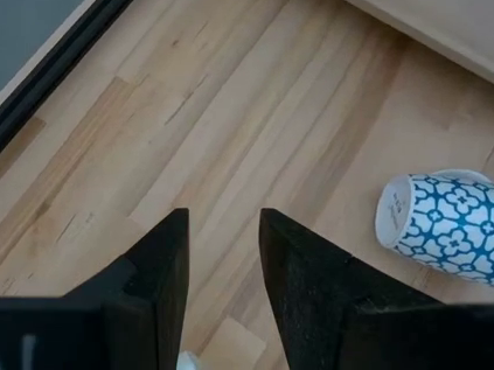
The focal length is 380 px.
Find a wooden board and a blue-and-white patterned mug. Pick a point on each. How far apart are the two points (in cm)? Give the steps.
Wooden board: at (475, 1), depth ≈ 35.9 cm
Blue-and-white patterned mug: at (480, 229), depth ≈ 27.3 cm
Difference across the image ≈ 21.3 cm
Depth difference = 35.9 − 27.3 = 8.6 cm
Total distance = √(difference across the image² + depth difference²) = √(21.3² + 8.6²) = 23.0 cm
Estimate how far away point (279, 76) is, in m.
0.38
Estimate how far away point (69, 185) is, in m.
0.34
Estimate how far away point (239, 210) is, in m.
0.35
